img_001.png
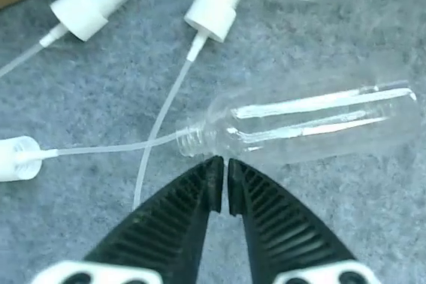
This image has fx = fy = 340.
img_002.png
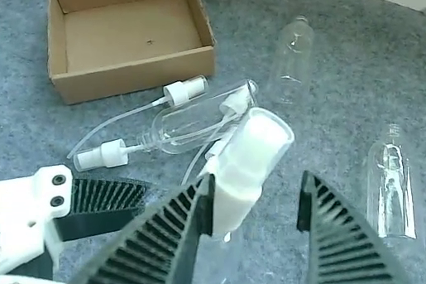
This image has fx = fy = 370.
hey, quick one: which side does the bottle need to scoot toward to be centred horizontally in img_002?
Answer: left
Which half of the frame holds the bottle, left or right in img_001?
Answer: right
